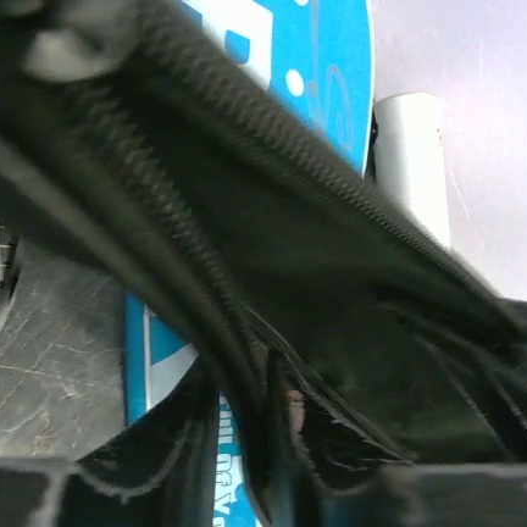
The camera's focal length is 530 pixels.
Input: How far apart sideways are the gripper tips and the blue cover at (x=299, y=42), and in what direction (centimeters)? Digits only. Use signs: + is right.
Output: 4.3
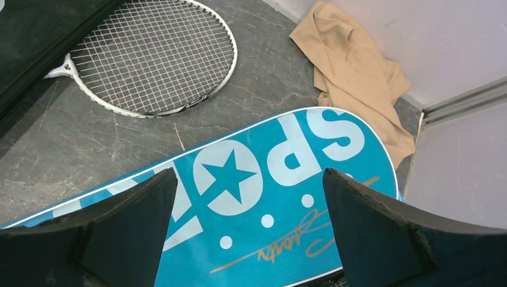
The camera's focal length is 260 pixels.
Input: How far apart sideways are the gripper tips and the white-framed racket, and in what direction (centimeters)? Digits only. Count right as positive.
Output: -15.0
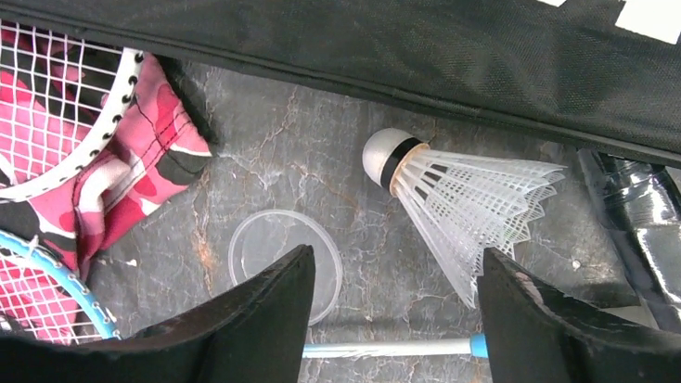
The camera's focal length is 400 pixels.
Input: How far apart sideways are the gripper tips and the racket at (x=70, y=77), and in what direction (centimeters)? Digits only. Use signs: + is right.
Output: -15.3
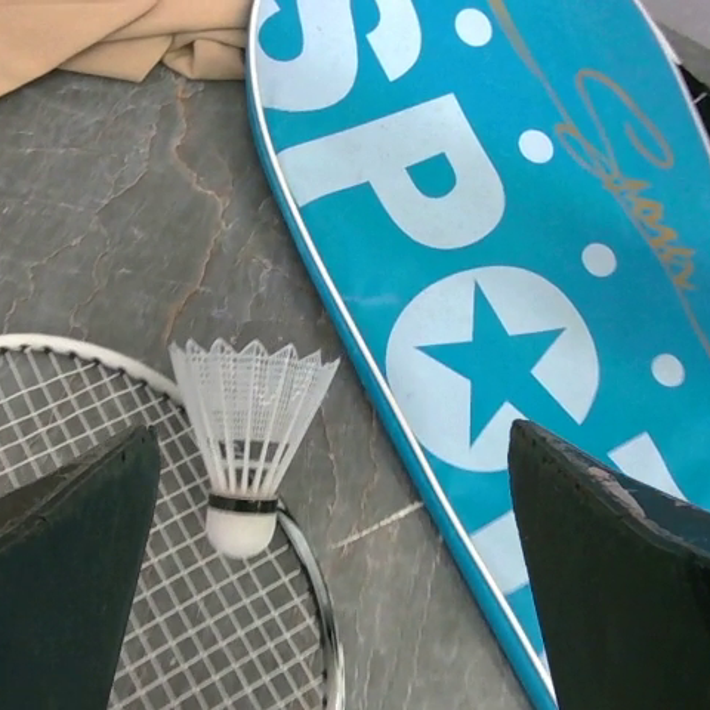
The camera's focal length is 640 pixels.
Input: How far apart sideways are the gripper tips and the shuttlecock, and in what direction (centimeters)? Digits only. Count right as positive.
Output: -2.8
